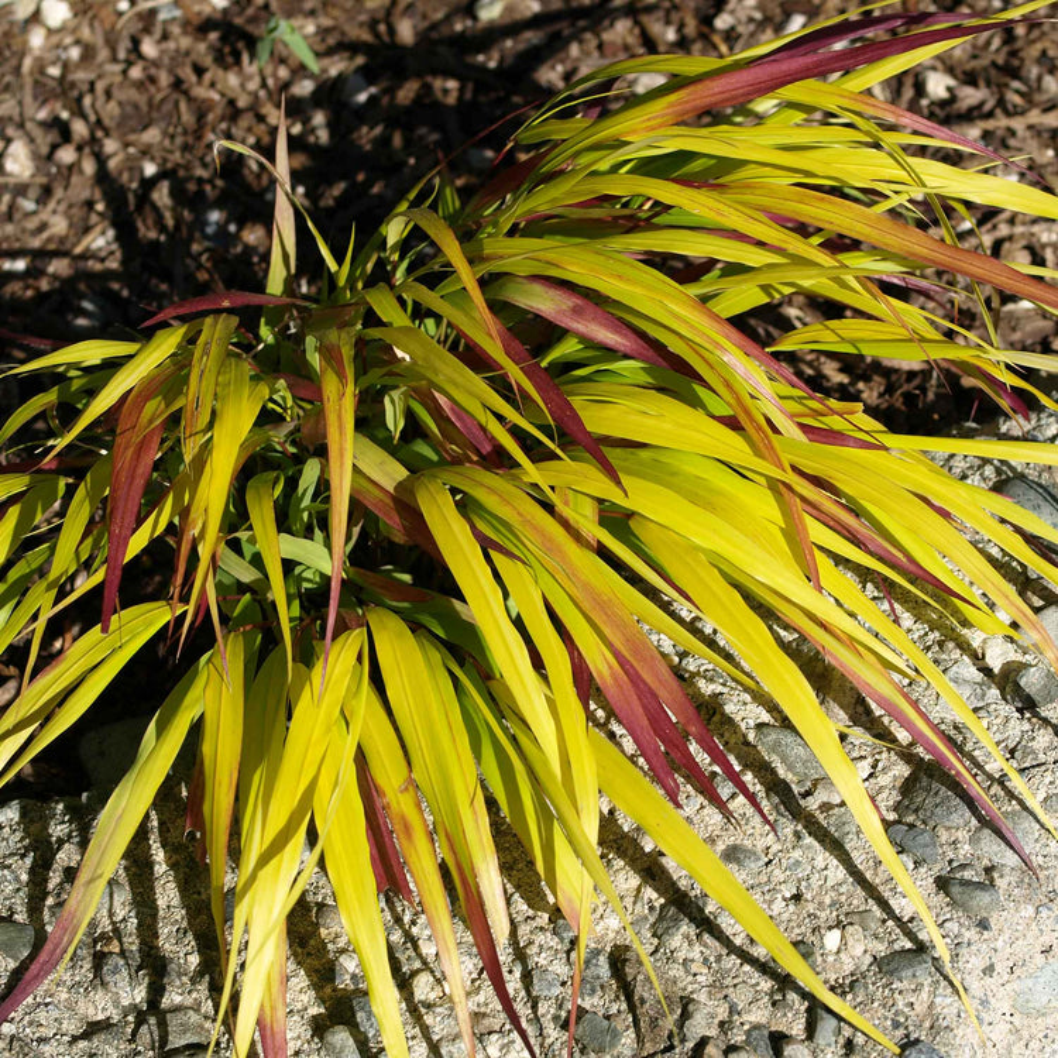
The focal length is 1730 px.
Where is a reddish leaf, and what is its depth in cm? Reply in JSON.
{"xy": [131, 478], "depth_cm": 52.4}
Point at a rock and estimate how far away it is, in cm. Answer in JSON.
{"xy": [931, 801], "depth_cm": 58.2}
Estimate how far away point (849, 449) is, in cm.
58.7
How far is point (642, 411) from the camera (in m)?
0.567
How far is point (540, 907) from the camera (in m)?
0.571
